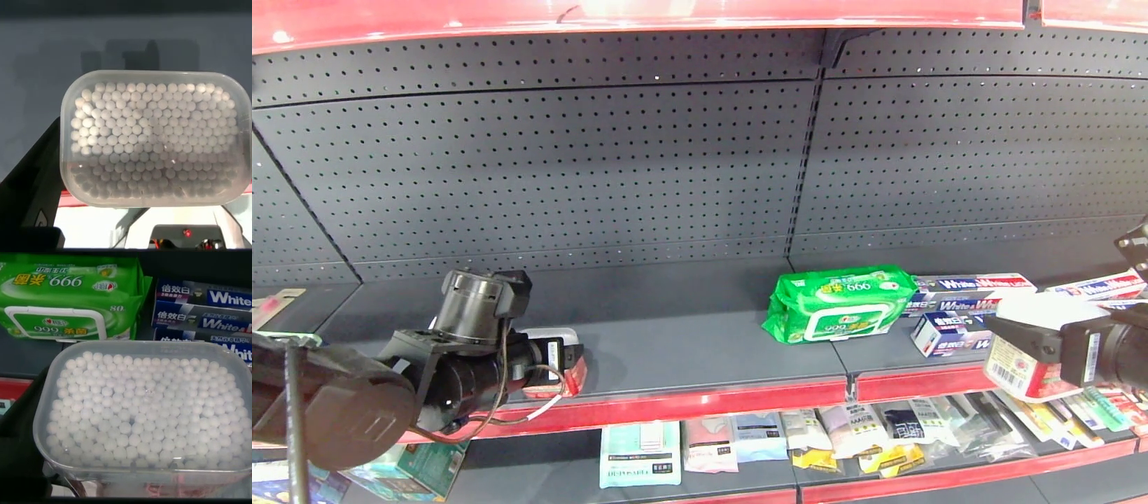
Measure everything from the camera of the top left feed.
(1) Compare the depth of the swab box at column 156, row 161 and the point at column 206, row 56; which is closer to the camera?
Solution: The swab box at column 156, row 161.
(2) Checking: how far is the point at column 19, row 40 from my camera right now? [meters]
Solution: ~0.195 meters.
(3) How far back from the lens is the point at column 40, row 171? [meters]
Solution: ~0.089 meters.
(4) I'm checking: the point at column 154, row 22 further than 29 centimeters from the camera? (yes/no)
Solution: No.
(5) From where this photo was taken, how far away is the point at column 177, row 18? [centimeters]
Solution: ~19.9 centimeters.
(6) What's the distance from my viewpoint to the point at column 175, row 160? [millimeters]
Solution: ~104 millimeters.
